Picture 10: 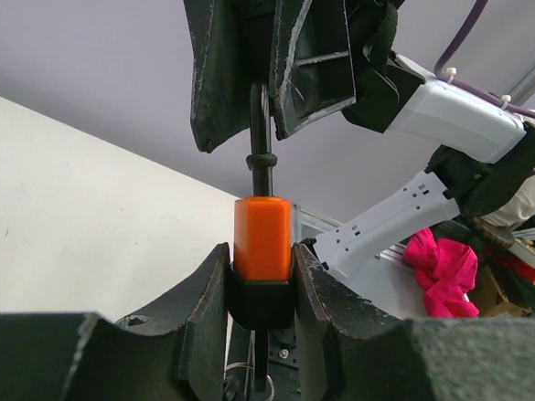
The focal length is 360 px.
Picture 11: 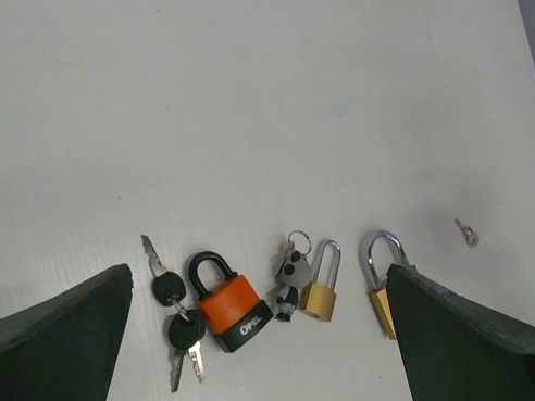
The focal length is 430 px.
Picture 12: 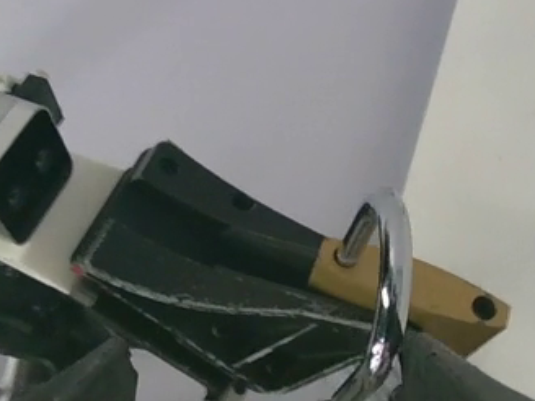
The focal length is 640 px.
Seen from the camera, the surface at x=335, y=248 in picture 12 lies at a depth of 228 mm.
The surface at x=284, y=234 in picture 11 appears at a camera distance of 368 mm.
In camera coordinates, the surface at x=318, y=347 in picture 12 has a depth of 241 mm.
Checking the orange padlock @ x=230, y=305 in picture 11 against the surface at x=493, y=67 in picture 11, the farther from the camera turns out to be the surface at x=493, y=67 in picture 11.
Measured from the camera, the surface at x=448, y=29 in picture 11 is 591 mm away.
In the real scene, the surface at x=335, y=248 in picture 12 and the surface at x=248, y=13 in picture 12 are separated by 595 mm, point to point.
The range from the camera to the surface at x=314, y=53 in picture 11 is 435 mm.
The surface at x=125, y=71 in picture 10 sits 689 mm from the camera.
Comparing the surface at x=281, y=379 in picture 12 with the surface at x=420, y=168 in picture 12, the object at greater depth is the surface at x=420, y=168 in picture 12.
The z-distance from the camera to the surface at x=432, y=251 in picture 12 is 699 mm.
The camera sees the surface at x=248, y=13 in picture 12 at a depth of 773 mm.
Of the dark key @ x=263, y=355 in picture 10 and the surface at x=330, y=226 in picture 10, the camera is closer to the dark key @ x=263, y=355 in picture 10.
